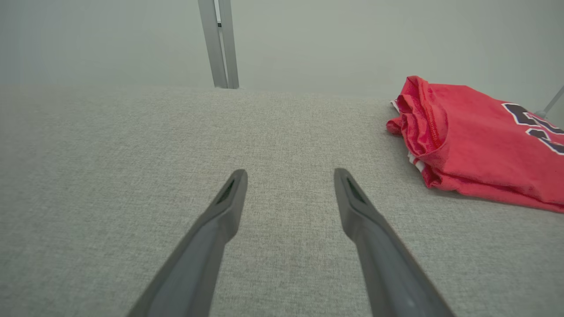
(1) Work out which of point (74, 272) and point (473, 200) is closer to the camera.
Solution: point (74, 272)
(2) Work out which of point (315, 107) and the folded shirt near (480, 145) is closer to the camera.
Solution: folded shirt near (480, 145)
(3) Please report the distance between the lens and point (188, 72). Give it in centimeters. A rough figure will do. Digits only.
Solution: 64
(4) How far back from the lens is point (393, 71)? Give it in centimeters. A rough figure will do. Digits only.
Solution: 60
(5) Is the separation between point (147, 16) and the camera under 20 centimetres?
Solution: no
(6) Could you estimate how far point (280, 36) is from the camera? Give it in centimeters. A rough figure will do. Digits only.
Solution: 56
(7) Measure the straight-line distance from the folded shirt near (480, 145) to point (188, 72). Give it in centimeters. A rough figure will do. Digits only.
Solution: 69
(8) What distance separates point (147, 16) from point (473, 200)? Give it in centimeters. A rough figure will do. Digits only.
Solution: 75
